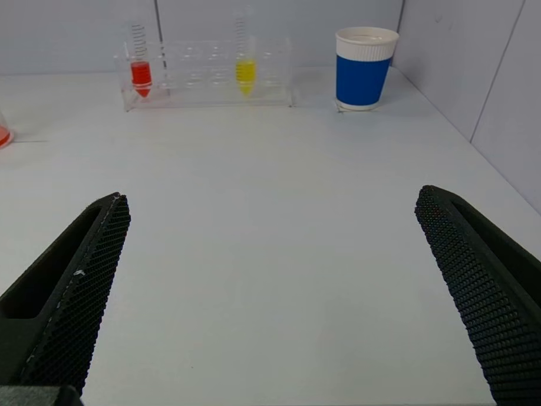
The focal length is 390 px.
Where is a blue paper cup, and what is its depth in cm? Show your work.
Location: (359, 90)
Endpoints: (367, 27), (367, 110)
Span in the image = 110 - 27 = 83 px
True span ≈ 11.1 cm
Distance = focal length × true span / span in the image = 390 × 11.1 / 83 = 52.2 cm
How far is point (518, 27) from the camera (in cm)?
36.0
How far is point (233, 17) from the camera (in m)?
0.630
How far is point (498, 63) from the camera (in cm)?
39.2
